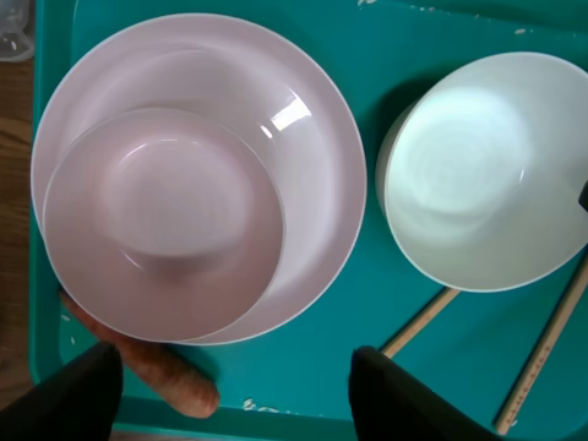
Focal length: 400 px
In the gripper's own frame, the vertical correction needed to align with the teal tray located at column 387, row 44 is 63 mm up.
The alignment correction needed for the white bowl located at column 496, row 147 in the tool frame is 155 mm to the right and 8 mm up.
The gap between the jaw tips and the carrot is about 170 mm.
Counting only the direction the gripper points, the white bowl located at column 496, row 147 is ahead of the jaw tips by 160 mm.
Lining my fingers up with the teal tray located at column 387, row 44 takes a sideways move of 86 mm to the right.
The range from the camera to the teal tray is 226 mm.
